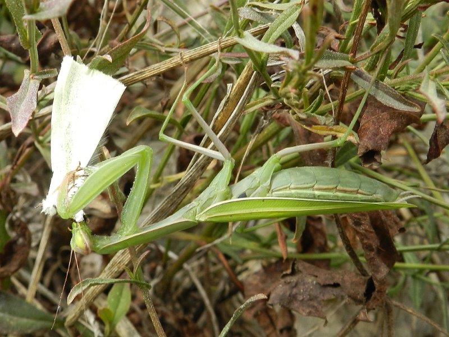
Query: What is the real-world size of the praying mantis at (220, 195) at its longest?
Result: close to 6.2 cm
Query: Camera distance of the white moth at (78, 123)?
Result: The camera is 13.0 cm from the white moth at (78, 123).
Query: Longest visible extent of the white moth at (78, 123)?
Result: close to 2.7 cm
